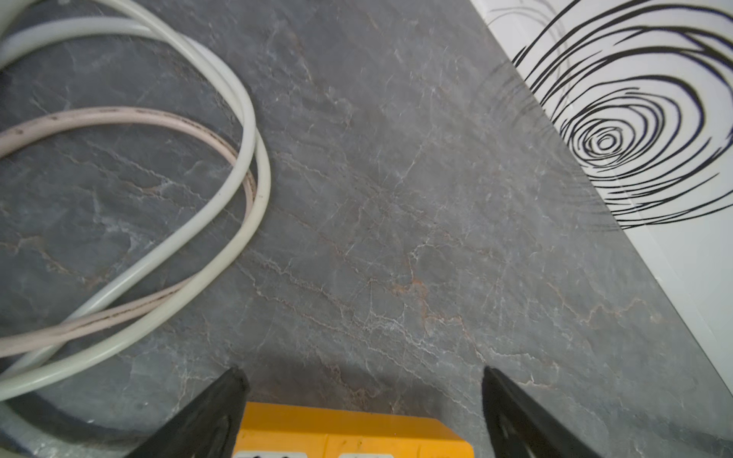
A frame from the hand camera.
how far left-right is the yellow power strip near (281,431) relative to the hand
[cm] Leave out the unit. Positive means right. -3.9
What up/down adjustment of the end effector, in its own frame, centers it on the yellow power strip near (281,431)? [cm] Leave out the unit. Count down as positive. 4.6
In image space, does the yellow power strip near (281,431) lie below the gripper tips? yes
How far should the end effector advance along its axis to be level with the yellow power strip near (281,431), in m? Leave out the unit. 0.009
